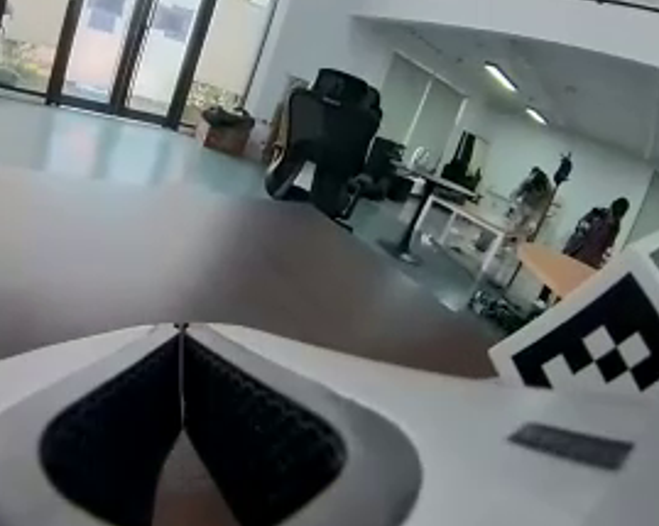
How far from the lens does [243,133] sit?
428.5 centimetres

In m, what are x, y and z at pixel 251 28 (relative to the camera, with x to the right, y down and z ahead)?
(-0.820, -2.955, 4.030)

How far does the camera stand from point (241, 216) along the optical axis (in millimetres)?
640

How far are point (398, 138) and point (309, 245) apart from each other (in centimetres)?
662.8

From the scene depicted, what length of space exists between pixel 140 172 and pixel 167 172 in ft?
0.938

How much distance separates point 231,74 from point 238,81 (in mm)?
161

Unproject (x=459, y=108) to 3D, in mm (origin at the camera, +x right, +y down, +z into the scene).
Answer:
(2809, -2941, 7497)

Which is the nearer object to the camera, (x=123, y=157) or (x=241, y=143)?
(x=123, y=157)

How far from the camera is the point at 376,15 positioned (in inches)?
175.29

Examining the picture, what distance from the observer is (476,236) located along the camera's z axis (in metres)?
5.064

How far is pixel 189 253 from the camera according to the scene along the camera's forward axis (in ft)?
1.552

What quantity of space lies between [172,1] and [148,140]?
68.29 inches

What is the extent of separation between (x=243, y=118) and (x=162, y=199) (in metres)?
4.030

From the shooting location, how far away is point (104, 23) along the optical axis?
280.8 centimetres

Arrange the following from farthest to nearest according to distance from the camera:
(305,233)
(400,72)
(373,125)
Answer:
1. (400,72)
2. (373,125)
3. (305,233)

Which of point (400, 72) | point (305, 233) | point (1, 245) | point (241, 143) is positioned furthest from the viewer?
point (400, 72)

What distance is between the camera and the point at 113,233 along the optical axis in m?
0.417

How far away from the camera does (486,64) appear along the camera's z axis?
4.910 meters

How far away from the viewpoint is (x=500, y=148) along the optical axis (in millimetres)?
7031

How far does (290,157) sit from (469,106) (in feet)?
21.235

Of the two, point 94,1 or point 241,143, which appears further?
point 241,143

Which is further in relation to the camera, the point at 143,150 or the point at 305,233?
the point at 143,150

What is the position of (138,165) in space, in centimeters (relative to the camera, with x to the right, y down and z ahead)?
(-150.0, -74.2, 261.9)
